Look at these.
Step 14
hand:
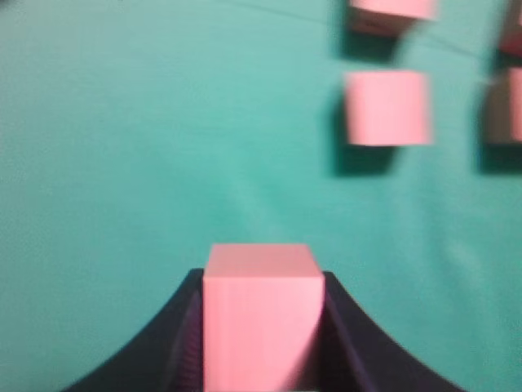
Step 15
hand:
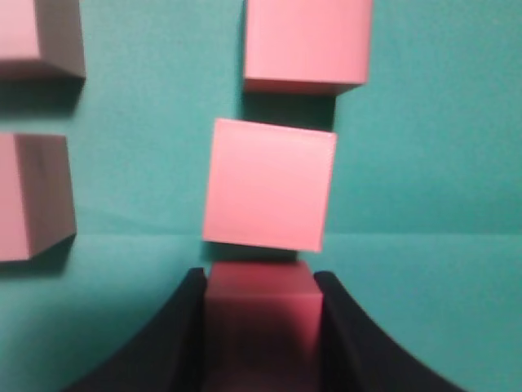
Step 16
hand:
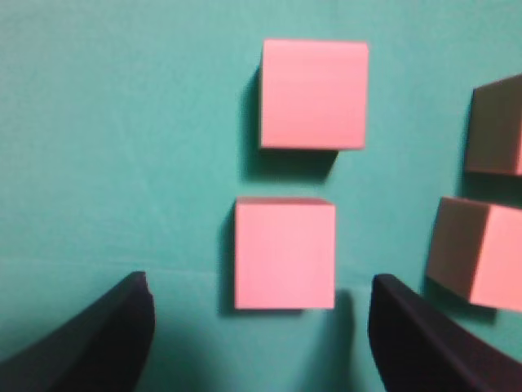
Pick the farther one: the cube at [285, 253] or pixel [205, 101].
pixel [205, 101]
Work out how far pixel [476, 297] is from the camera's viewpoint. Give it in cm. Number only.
12.1
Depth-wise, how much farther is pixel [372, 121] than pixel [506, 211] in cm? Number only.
2.6
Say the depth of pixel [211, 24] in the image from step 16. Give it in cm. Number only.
14.1
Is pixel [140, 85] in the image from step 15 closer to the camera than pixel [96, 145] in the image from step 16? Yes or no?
yes
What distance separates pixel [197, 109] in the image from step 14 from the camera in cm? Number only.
21.2
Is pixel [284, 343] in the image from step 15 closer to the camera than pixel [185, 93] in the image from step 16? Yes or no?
yes
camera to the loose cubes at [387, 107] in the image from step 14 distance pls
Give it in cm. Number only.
18.6
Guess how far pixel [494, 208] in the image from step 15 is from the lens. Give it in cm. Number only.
13.2
